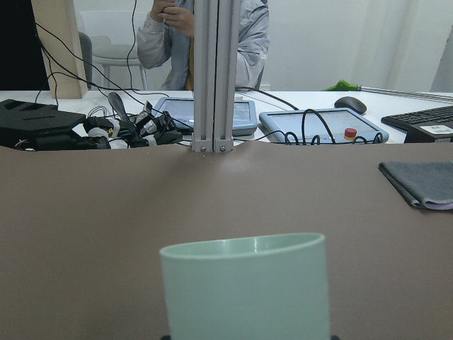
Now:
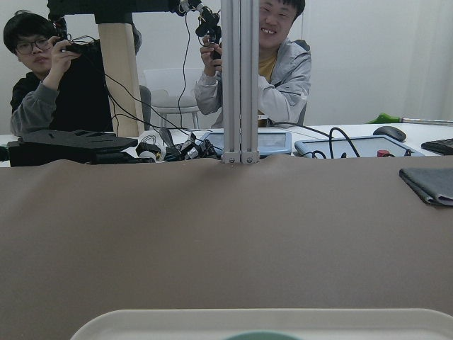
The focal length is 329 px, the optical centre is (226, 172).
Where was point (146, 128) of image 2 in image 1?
[89, 88]
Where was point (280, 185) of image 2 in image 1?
[261, 184]
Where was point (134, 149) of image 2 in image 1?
[81, 125]
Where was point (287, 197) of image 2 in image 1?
[271, 201]
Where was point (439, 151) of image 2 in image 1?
[399, 127]
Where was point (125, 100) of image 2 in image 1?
[63, 56]
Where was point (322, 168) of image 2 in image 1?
[300, 158]
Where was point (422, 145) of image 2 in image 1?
[382, 119]
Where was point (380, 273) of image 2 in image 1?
[385, 306]
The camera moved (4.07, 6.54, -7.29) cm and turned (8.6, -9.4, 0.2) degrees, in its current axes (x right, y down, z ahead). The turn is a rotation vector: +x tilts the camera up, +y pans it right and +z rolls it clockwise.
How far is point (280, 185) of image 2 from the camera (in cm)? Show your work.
In image 1: (261, 184)
Lens distortion: small
With the camera's turn undone = (261, 184) rotated by (-8.6, 9.4, -0.2) degrees = (318, 235)
Shift in y = 235 - 185 = 50 px
Pixels from centre = 235 - 172 = 63 px
Depth = (focal length · move down - pixels from centre · move ahead) / shift = (329 · 6.54 - 63 · (-7.29)) / 50 = (2151.66 - (-459.27)) / 50 = 2610.93 / 50 = 52.2 cm
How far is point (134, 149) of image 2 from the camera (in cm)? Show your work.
In image 1: (81, 125)
Lens distortion: small
With the camera's turn undone = (81, 125) rotated by (-8.6, 9.4, -0.2) degrees = (143, 176)
Shift in y = 176 - 149 = 27 px
Pixels from centre = 176 - 172 = 4 px
Depth = (focal length · move down - pixels from centre · move ahead) / shift = (329 · 6.54 - 4 · (-7.29)) / 27 = (2151.66 - (-29.16)) / 27 = 2180.82 / 27 = 80.8 cm
